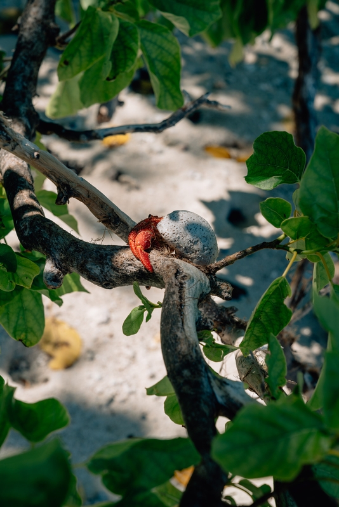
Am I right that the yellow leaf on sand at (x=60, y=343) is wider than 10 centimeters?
Nope.

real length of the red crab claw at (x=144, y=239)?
3.6 centimeters.

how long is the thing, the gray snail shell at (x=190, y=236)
5.0 centimeters.

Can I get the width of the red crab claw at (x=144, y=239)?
1.9 centimeters.

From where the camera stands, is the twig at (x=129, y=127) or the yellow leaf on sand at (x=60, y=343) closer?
The twig.

